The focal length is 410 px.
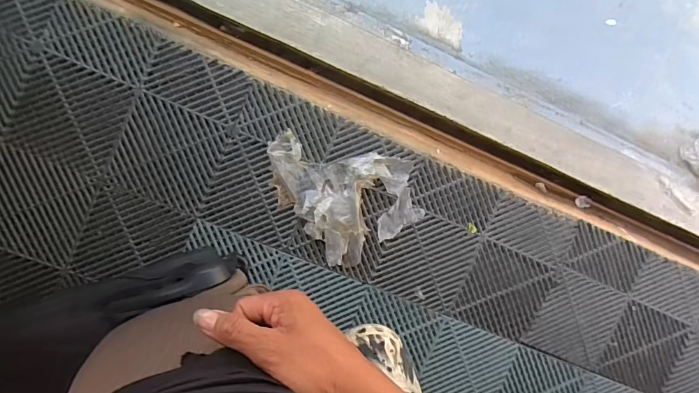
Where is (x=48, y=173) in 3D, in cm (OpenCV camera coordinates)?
(-58.5, -4.4, 80.6)

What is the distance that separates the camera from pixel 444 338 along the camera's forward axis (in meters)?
0.95

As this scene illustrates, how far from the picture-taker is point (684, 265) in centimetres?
98.8

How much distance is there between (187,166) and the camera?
0.85 meters

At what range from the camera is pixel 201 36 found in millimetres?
861

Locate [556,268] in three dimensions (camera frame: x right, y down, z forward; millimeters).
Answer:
(472, 164, 946)

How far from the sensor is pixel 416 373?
94.0 cm

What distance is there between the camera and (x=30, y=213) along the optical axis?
0.82m

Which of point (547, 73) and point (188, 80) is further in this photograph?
point (547, 73)

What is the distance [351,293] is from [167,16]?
69.8 cm

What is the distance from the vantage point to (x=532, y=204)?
93.5 centimetres

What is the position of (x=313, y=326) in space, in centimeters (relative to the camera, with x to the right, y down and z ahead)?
(-2.7, 9.7, 30.8)

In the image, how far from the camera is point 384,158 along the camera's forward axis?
2.873 ft

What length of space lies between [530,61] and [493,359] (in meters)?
0.69

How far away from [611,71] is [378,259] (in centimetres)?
69.6

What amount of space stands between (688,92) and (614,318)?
0.57m

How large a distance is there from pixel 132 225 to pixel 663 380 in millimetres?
1273

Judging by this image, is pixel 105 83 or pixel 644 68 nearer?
pixel 105 83

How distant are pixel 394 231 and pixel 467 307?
0.25m

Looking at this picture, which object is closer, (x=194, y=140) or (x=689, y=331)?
(x=194, y=140)

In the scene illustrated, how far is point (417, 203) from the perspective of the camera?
904mm
